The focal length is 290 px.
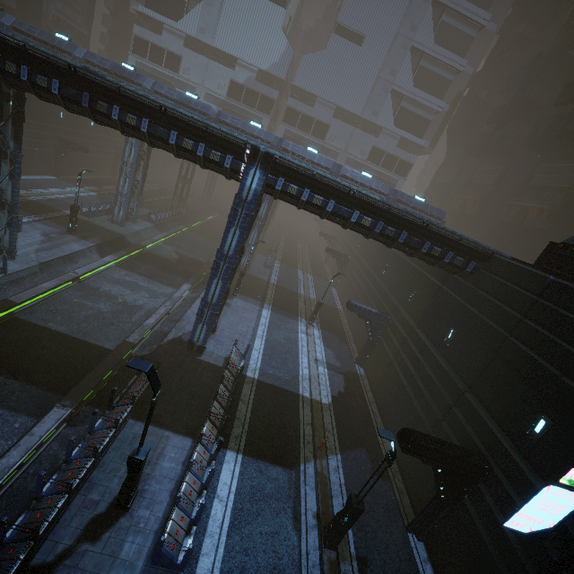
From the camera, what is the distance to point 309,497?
12.2 meters

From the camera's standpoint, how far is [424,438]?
35.0 feet

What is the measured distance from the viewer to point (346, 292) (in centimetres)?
3569

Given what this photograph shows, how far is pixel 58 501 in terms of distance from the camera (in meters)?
8.38

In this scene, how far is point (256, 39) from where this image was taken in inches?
1745

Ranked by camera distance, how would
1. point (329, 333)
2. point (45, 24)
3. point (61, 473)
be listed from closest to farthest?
point (61, 473), point (329, 333), point (45, 24)

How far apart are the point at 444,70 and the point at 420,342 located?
4961cm

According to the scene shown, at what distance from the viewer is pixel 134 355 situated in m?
16.7

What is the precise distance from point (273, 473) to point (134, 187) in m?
29.4

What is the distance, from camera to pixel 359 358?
23562 millimetres

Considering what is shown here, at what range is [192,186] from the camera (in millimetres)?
69625

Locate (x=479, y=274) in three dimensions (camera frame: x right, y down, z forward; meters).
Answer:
(10.11, -0.64, 15.08)

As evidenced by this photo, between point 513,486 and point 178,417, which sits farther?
point 178,417

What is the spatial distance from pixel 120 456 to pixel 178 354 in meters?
6.41

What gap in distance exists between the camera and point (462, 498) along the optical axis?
37.1 feet

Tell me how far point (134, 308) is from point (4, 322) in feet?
22.1

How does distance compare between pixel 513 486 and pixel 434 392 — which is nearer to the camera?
pixel 513 486

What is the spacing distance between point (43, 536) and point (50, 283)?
15222mm

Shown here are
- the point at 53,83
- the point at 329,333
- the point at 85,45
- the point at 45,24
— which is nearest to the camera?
the point at 53,83

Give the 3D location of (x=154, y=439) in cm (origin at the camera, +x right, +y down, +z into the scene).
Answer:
(-544, 629, 1180)

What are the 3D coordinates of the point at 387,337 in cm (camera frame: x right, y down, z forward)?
(760, 382, 2162)

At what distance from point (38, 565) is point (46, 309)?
13843 mm

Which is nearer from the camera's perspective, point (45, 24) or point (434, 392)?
point (434, 392)
